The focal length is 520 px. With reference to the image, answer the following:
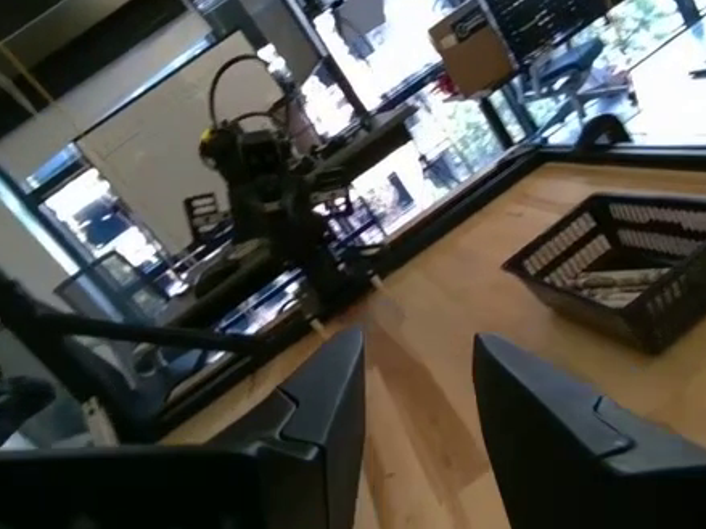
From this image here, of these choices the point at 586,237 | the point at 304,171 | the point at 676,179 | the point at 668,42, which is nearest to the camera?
the point at 586,237

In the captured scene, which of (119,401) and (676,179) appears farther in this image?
(119,401)

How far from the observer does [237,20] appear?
3488 millimetres

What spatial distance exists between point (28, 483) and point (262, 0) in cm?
142.5

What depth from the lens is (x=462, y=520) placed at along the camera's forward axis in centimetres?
31.4

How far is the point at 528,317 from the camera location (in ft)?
1.490

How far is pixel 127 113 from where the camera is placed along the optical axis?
3.211m

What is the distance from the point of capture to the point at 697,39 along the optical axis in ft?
11.046

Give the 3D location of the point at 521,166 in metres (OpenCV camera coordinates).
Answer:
(0.255, -0.148, 0.771)

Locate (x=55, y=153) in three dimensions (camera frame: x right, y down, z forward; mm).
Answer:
(-1945, -728, 3515)

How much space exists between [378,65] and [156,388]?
120.56 inches

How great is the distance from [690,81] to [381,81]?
1.953 metres

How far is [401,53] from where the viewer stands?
347.5 centimetres

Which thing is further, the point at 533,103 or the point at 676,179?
the point at 533,103

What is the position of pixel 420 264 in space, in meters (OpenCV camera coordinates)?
(0.095, 0.000, 0.728)

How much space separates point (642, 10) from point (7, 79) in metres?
4.141

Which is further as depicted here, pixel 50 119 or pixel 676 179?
pixel 50 119

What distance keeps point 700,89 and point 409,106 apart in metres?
2.674

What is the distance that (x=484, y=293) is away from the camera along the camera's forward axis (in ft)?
1.773

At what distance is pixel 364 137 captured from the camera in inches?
46.43

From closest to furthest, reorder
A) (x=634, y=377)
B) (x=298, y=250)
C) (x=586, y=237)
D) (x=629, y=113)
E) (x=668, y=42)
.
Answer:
(x=634, y=377)
(x=586, y=237)
(x=298, y=250)
(x=629, y=113)
(x=668, y=42)

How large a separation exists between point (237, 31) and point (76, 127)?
1237mm

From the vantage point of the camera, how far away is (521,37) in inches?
88.01
